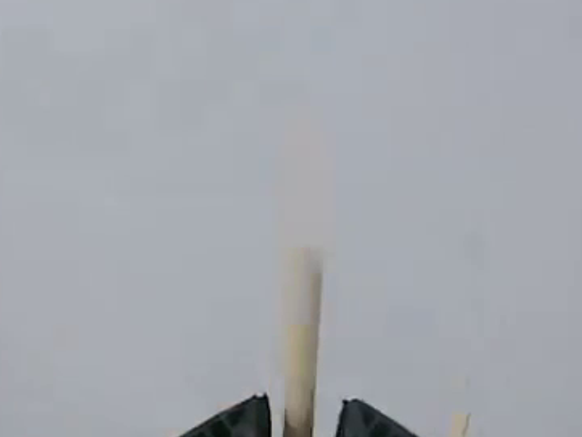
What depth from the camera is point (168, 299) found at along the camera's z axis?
43.2cm

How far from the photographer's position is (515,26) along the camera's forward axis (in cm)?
29.4

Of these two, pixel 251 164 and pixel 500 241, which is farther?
pixel 251 164

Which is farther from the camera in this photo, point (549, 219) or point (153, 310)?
point (153, 310)

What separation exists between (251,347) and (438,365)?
11.3 cm

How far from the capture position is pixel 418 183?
13.03 inches

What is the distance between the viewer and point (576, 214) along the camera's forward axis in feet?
0.991

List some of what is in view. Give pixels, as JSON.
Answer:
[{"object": "stick", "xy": [299, 323]}]

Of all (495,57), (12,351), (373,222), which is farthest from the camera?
(12,351)

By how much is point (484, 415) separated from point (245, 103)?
0.641 feet

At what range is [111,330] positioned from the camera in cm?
46.2

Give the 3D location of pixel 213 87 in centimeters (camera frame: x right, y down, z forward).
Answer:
(-3.8, -6.4, 36.7)

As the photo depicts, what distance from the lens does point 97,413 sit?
19.48 inches

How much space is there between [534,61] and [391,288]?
12.5 centimetres

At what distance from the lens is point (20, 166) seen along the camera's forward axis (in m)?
0.446

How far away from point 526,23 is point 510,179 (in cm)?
6.3

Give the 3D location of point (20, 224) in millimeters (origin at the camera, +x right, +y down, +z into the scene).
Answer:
(-168, 4, 463)

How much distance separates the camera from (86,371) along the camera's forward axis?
0.486 meters
